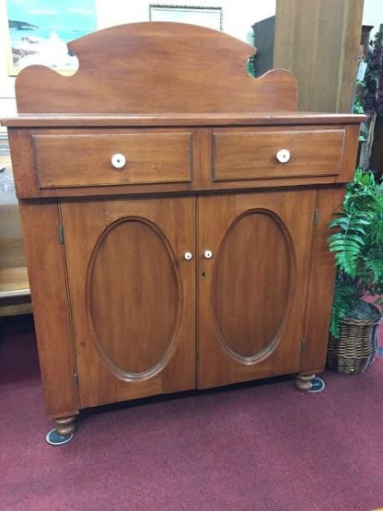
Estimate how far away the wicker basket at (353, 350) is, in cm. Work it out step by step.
Endpoints: (353, 319), (353, 375)
True size ≈ 20.1 cm
Apparent size = 375 - 319 = 56 px
Focal length ≈ 420 px
Distance from the camera = focal length · true size / apparent size = 420 · 20.1 / 56 = 150.8 cm
